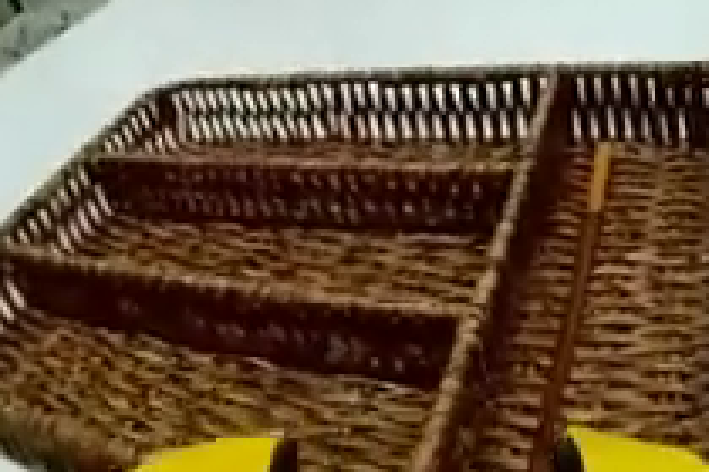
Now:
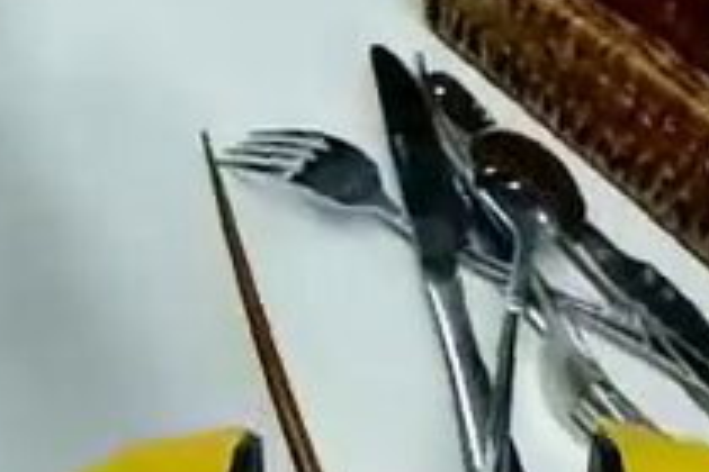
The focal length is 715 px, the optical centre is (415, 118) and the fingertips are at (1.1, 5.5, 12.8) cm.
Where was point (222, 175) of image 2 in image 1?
out of view
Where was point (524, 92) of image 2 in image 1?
[38, 468]
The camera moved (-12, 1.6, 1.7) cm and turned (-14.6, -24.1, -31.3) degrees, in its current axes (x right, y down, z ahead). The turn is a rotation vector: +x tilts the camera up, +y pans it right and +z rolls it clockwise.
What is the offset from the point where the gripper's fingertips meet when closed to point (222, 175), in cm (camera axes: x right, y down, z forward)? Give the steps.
Same point in image 1: out of view, so can't triangulate
Depth by eye ≈ 25.7 cm
Right of the camera ≈ -7.1 cm
Down from the camera ≈ 2.1 cm
From the fingertips = (right, down, depth) - fingertips = (-7.1, 2.1, 25.7) - (1.1, 5.5, 12.8) = (-8.2, -3.4, 12.9) cm
If I closed now, would that point be between the fingertips? no
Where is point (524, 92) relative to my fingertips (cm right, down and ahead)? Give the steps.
Same point in image 1: (38, 468)
Lens distortion: too large to triangulate
Depth by eye ≈ 28.4 cm
Right of the camera = (x - centre x) × depth / focal length = (524 - 415) × 28.4 / 715 = 4.3 cm
Down from the camera = (y - centre y) × depth / focal length = (92 - 118) × 28.4 / 715 = -1.0 cm
From the fingertips = (right, down, depth) - fingertips = (4.3, -1.0, 28.4) - (1.1, 5.5, 12.8) = (3.2, -6.5, 15.6) cm
If I closed now, would that point be between the fingertips? no
